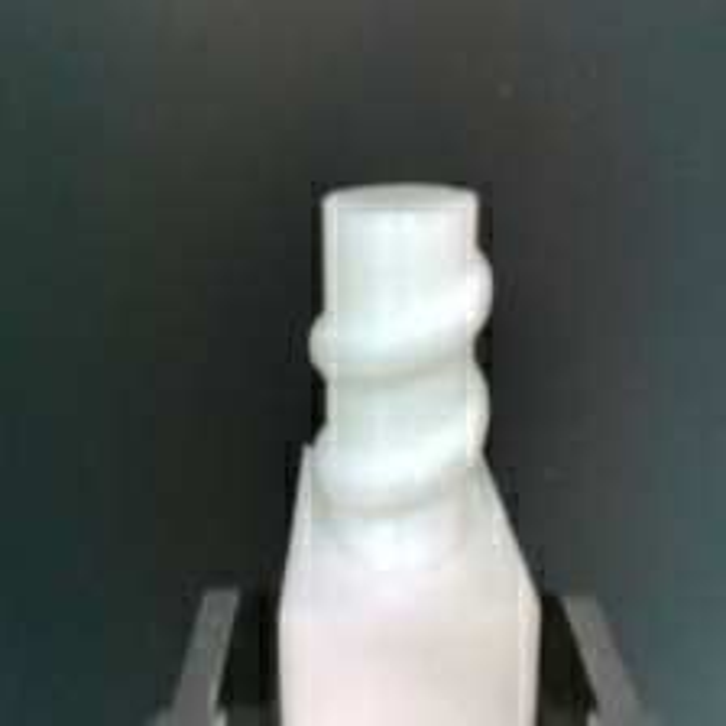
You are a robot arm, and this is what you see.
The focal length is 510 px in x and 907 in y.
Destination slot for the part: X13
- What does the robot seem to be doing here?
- It seems to be holding a threaded white part, perhaps to screw it into something.
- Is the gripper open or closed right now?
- It looks closed around a white piece.
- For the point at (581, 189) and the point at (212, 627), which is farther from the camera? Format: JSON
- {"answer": "point at (581, 189)"}
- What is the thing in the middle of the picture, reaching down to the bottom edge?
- It is a white piece with a square block base and a cylinder wrapped in a raised spiral thread.
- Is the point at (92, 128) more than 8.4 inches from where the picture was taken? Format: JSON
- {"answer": false}
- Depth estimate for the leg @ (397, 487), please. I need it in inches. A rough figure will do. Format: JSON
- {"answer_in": 3}
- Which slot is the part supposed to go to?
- The part should go to slot X13.
